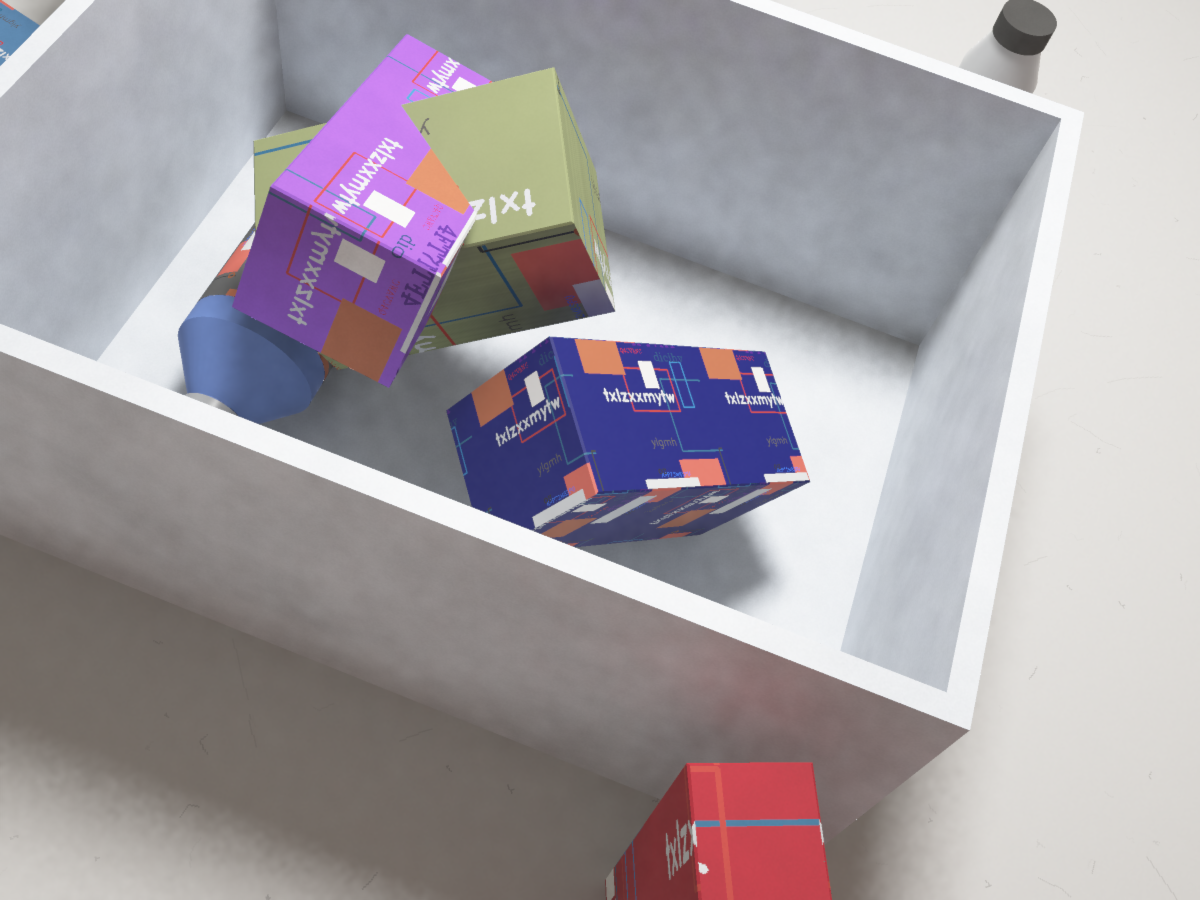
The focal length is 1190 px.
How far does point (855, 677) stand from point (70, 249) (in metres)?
0.379

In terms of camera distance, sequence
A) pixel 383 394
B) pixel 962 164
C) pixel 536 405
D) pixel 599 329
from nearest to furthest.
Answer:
pixel 536 405
pixel 962 164
pixel 383 394
pixel 599 329

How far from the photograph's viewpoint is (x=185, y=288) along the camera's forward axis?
1.996 ft

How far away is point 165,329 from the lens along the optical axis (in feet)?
1.948

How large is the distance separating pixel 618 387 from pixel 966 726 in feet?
0.601

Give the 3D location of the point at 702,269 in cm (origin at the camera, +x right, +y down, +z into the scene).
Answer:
(5.7, -10.1, 66.6)

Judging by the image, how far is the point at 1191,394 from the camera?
26.55 inches

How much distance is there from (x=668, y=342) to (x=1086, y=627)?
0.253 m

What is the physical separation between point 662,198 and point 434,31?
0.473ft

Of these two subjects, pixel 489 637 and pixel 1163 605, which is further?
pixel 1163 605

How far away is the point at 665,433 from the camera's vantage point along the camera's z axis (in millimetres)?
476

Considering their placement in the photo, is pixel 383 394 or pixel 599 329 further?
pixel 599 329

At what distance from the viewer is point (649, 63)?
22.45 inches

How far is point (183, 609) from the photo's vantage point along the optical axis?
523 mm

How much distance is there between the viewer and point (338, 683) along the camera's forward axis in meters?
0.516

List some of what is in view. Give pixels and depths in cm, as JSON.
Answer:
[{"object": "box", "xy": [363, 223], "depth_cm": 41.9}]

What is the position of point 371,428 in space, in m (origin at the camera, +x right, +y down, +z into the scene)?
(-0.111, -0.010, 0.581)

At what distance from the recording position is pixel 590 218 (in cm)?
48.9
